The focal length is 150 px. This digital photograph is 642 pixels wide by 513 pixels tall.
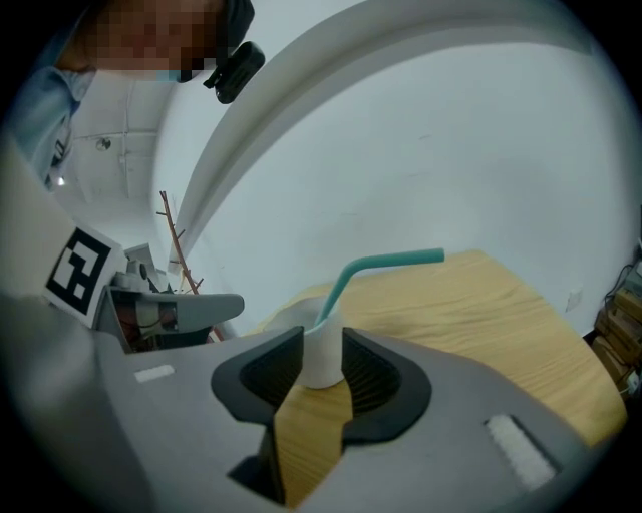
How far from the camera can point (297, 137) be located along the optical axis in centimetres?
43.8

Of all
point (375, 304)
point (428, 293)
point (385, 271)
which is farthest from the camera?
point (385, 271)

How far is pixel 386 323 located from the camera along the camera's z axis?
0.23 m

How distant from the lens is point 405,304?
249mm

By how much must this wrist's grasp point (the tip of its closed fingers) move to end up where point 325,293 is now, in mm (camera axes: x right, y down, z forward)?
(16, 69, 363)

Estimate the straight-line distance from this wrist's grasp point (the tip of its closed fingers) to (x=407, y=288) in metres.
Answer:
0.27

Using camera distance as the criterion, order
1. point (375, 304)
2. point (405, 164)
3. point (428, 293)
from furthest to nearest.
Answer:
point (405, 164), point (375, 304), point (428, 293)

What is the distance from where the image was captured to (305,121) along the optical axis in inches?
16.02

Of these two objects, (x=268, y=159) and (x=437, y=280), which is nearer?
(x=437, y=280)

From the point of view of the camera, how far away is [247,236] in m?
0.70

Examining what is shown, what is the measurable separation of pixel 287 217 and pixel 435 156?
0.51 m

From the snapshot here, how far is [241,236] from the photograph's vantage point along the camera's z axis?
732 mm

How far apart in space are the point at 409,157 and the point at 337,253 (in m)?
0.35

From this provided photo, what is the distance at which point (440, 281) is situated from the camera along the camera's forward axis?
10.13 inches

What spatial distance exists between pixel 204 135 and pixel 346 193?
0.67 meters

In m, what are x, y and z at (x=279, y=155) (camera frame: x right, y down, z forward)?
(-0.160, -0.365, 0.490)

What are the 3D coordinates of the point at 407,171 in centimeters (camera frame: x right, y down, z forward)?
(21.9, -21.4, 33.3)

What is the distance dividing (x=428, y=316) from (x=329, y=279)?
0.38 meters

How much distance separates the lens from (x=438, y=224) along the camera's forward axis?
33.3 centimetres

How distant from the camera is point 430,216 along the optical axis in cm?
33.8

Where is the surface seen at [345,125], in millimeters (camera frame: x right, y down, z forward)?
(66, -376, 361)

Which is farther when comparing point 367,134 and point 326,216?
point 326,216

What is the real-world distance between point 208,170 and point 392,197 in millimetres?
858

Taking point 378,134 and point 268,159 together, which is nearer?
point 378,134

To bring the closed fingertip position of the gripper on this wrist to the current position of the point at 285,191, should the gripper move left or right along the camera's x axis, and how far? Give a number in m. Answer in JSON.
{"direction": "left", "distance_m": 0.130}

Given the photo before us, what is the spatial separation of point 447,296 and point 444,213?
0.750 ft

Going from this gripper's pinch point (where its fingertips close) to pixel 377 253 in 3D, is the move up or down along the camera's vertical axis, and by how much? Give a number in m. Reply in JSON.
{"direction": "up", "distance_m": 0.055}
